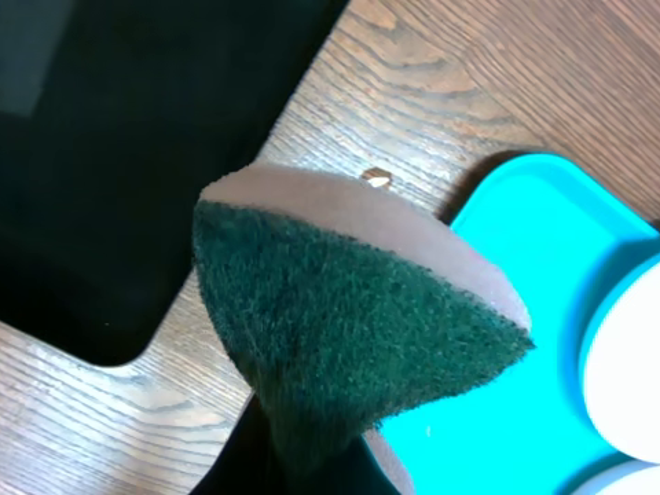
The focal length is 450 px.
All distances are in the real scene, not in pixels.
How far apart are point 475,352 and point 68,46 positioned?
0.28 m

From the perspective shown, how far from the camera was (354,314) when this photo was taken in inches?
2.39

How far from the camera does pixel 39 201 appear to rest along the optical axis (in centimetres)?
25.4

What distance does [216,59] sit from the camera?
25.7 centimetres

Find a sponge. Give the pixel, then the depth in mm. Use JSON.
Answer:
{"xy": [349, 330], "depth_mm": 61}

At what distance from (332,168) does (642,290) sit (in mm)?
239

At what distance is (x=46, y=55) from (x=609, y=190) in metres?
0.37

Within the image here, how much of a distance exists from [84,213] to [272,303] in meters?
0.24

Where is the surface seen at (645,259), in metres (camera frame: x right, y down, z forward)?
(0.229, 0.009, 0.342)

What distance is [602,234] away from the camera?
0.33m

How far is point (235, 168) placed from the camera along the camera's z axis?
0.27 m

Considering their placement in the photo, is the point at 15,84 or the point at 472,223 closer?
the point at 15,84

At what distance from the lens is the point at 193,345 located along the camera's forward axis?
294mm

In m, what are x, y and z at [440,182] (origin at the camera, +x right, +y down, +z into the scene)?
(0.073, -0.043, 0.303)

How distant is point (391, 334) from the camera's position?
0.06 metres

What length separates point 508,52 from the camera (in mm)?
294

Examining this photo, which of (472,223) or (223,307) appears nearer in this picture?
(223,307)

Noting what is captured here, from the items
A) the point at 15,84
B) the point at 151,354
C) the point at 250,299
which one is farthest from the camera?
the point at 151,354
